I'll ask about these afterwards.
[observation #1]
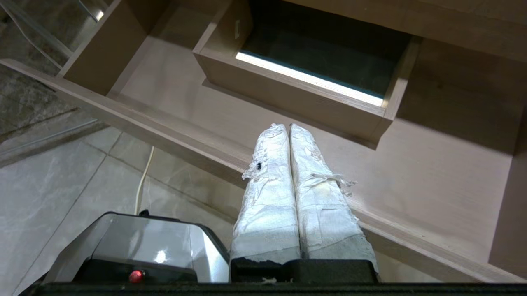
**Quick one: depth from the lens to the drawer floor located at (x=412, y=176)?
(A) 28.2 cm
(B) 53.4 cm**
B

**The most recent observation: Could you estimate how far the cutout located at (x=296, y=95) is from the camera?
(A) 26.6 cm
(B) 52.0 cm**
B

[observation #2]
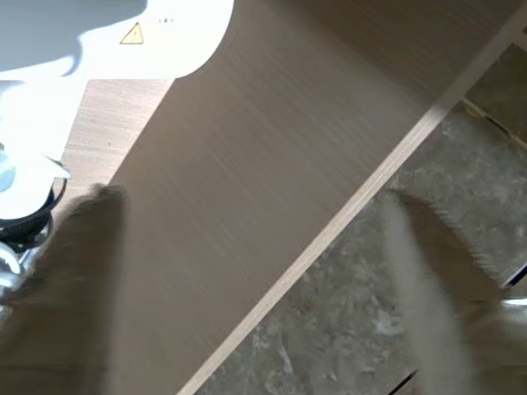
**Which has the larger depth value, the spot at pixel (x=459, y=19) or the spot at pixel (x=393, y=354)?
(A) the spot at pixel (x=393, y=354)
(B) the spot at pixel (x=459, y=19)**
A

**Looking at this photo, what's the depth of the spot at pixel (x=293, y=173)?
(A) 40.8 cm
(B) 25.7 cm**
B

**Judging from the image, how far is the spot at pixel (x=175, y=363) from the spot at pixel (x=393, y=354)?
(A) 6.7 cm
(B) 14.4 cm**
B

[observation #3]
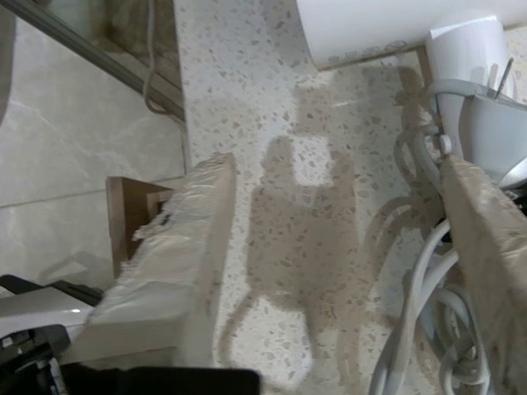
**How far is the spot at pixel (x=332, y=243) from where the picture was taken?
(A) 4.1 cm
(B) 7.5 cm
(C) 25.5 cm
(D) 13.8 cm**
C

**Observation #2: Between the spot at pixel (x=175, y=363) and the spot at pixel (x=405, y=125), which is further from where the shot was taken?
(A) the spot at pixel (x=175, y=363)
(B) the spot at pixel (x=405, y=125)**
A

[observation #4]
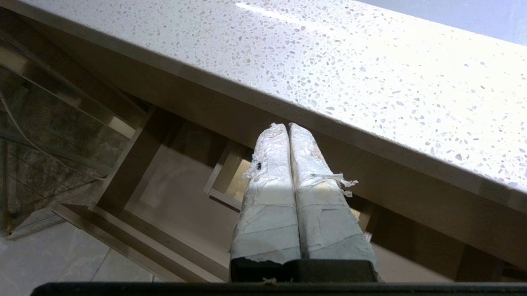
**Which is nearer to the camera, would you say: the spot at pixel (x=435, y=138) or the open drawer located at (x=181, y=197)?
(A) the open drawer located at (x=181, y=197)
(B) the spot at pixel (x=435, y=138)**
B

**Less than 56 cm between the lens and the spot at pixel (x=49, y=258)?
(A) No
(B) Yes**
A

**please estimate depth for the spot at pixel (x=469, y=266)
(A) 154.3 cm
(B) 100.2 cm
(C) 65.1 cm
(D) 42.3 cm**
C

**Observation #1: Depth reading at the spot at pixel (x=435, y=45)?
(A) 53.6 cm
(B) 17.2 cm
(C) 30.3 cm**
A

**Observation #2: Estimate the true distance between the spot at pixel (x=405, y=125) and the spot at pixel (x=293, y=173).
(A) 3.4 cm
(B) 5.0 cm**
B

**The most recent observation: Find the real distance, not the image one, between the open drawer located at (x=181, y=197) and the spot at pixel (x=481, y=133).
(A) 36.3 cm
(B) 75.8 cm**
B

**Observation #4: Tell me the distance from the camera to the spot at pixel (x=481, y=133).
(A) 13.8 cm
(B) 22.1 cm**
B

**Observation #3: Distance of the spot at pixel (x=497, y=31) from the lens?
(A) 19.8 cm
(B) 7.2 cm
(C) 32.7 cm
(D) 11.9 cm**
A

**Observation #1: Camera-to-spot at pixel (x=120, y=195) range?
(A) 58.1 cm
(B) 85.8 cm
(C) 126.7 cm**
B

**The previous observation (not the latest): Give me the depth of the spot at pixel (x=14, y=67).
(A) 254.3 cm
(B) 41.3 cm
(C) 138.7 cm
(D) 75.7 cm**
C

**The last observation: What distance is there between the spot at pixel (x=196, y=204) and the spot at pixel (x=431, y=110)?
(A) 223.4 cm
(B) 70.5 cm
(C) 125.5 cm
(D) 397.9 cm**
B

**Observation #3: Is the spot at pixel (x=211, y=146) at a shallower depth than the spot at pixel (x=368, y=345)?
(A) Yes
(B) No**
B

